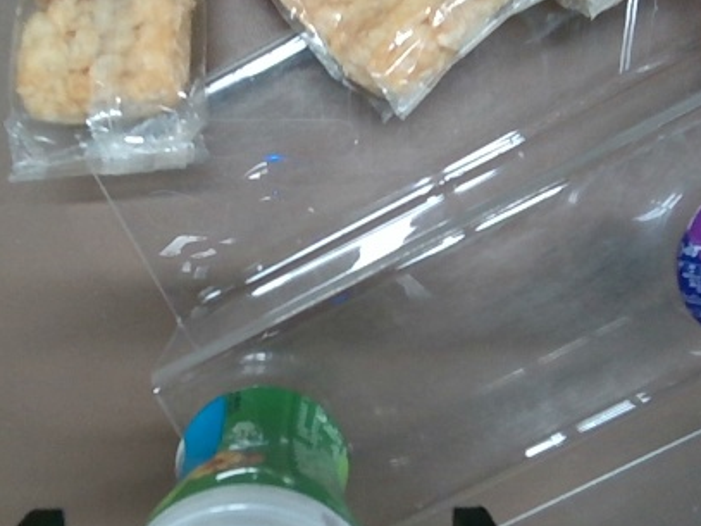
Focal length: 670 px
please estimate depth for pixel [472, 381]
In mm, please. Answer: 296 millimetres
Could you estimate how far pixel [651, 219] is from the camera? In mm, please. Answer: 290 millimetres
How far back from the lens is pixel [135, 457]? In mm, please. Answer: 290 millimetres
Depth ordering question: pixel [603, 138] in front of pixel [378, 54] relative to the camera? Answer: no
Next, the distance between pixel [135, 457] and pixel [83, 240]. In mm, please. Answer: 100 millimetres
